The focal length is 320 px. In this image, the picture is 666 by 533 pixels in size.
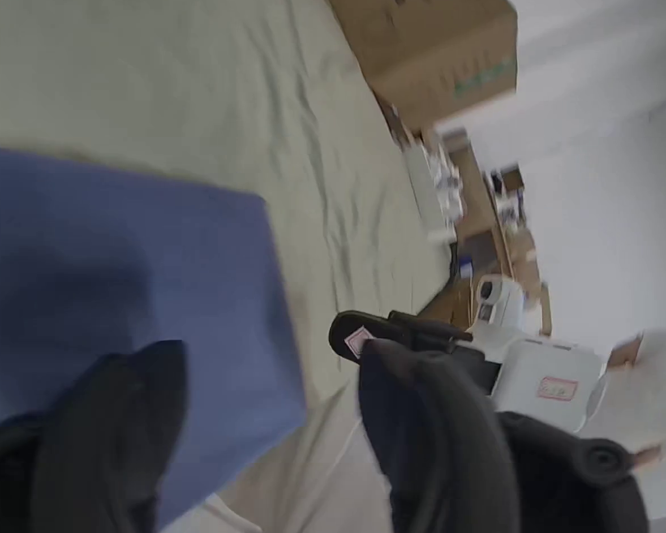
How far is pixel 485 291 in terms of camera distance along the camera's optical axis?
0.837ft

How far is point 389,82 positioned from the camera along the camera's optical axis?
0.83m

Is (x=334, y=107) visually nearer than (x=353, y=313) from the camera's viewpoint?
No

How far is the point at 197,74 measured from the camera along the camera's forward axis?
0.23 m

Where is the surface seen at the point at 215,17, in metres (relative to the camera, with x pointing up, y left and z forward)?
(0.281, 0.124, 0.270)

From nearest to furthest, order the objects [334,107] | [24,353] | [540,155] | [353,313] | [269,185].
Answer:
1. [24,353]
2. [353,313]
3. [269,185]
4. [334,107]
5. [540,155]

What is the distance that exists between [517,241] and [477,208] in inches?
41.54

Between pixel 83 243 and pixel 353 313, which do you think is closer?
pixel 83 243

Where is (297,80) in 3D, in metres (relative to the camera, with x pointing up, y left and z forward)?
(0.267, 0.043, 0.410)

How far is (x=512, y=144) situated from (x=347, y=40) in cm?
240.6

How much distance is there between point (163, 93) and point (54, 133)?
0.336 ft

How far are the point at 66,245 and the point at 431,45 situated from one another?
3.073 ft

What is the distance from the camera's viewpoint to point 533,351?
0.20m

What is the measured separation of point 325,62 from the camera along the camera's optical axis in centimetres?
54.3

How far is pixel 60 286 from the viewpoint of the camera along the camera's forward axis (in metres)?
0.11

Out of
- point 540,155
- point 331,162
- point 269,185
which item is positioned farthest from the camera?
point 540,155

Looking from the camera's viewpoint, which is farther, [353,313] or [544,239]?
[544,239]

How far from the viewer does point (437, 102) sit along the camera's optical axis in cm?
101.2

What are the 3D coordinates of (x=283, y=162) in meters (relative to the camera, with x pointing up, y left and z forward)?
(0.112, 0.052, 0.330)

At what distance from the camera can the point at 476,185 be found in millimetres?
1768

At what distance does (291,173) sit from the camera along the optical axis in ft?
1.11

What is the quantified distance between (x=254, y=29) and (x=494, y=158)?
2.90m

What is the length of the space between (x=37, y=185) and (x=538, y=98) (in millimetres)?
3207
